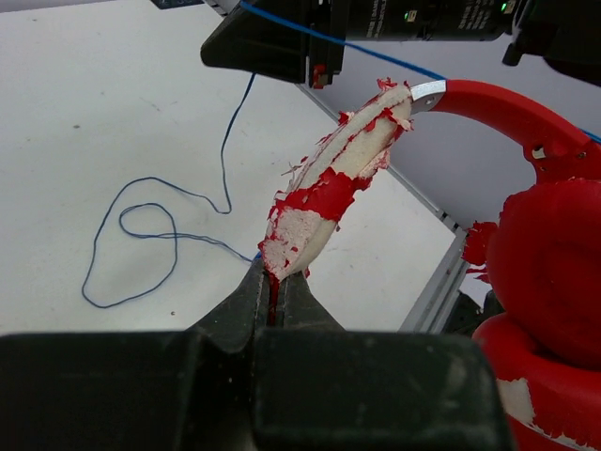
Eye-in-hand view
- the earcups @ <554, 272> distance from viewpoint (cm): 14.5
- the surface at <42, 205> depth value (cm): 39.5
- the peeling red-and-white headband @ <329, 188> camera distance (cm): 12.5
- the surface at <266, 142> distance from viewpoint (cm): 59.4
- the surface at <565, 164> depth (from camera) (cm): 14.7
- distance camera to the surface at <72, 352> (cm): 3.3
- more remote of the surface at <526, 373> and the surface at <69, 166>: surface at <69, 166>
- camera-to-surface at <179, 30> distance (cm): 64.6
